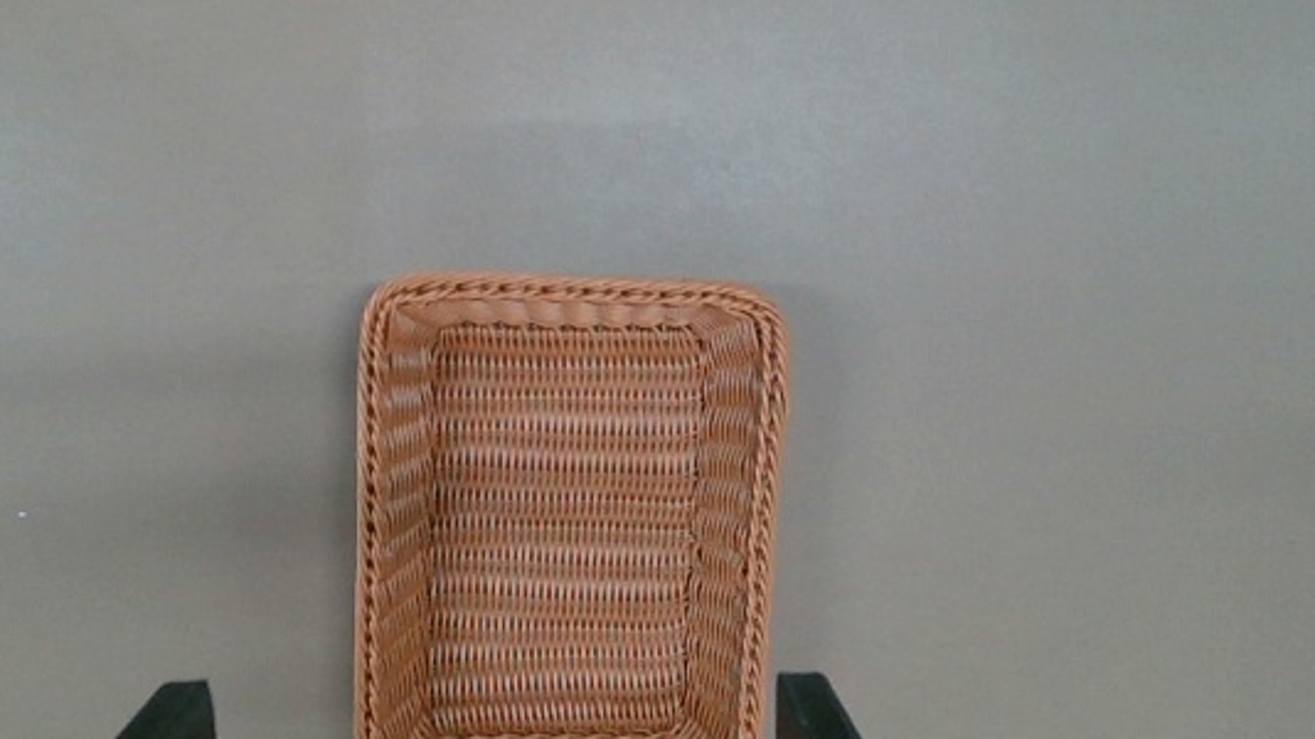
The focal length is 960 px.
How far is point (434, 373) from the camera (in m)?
0.596
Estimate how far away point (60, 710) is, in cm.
61.8
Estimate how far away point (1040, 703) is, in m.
0.632
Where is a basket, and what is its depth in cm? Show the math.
Location: (567, 439)
Edges: (360, 552), (769, 557)
Apparent size = sqrt((769 - 360)^2 + (557 - 552)^2) = 409 px
Physical size ≈ 23.9 cm
Depth = focal length * physical size / apparent size = 960 * 23.9 / 409 = 56.1 cm
